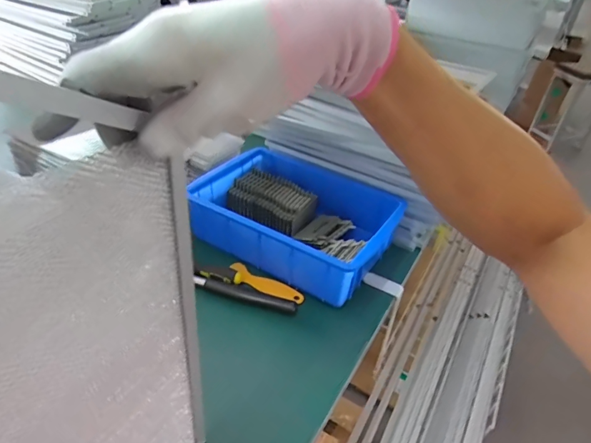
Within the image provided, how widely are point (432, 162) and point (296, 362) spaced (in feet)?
1.137

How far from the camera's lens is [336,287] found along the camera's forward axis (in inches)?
22.74

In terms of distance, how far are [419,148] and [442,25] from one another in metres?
1.192

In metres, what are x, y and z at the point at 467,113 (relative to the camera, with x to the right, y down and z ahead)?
(0.100, -0.063, 0.257)

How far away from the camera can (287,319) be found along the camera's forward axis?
57.7 cm

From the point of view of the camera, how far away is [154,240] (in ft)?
0.957

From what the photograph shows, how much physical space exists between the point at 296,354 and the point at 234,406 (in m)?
0.099

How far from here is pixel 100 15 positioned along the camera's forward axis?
3.318ft

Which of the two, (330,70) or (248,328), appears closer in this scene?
(330,70)

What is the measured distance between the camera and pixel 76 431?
29.9 centimetres

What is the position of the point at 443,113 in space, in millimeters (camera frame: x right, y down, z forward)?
(84, -61, 251)

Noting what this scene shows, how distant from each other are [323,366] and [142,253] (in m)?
0.324

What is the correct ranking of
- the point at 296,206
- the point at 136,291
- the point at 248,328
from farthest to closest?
the point at 296,206 → the point at 248,328 → the point at 136,291

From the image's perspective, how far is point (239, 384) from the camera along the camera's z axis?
1.653ft

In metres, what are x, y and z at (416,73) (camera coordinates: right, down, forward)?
(0.065, -0.079, 0.237)

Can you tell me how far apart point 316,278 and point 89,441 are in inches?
13.33

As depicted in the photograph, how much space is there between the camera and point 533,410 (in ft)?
4.014

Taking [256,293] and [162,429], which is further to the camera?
[256,293]

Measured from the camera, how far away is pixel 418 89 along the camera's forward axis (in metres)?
0.242

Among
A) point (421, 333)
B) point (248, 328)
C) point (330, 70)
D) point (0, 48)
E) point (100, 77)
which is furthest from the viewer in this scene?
point (0, 48)

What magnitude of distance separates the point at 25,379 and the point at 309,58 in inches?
9.84

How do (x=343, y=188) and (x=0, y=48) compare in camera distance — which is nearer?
(x=343, y=188)

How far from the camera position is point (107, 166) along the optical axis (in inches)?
10.20
